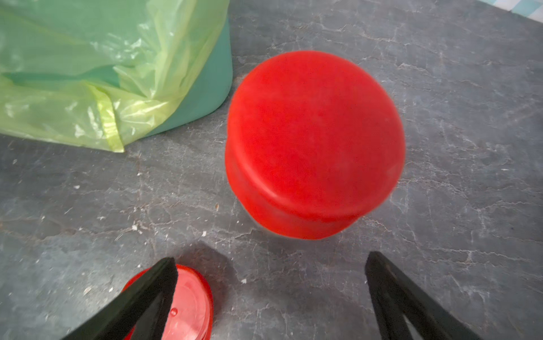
[INFO] more remote of pixel (412,21) and pixel (47,121): pixel (412,21)
[INFO] pixel (383,144)/pixel (171,140) farther from lens: pixel (171,140)
[INFO] distance from camera to pixel (491,147): 22.2 centimetres
[INFO] line length pixel (171,140) to pixel (412,21): 37.6 centimetres
[INFO] pixel (438,182) observed depth: 20.5 centimetres
[INFO] Euclidean pixel (383,144)–pixel (366,160): 0.9 centimetres
[INFO] pixel (491,147) to pixel (438,182) dist: 8.7 centimetres
[INFO] pixel (366,160) camera range: 6.6 centimetres
